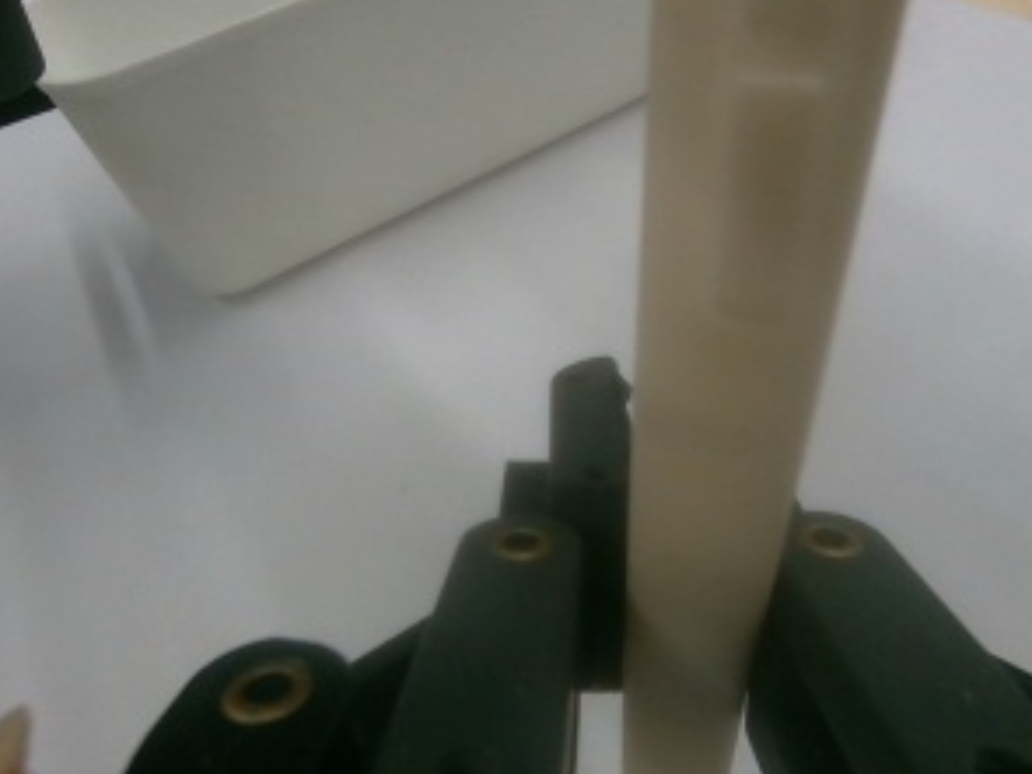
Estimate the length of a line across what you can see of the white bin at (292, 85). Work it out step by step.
True size ≈ 19.3 cm
Opposite edges: (71, 120), (589, 120)
Size in pixels = 589 - 71 = 518 px
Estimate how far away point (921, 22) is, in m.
0.37
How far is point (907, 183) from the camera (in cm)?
29.2
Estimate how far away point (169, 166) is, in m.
0.25
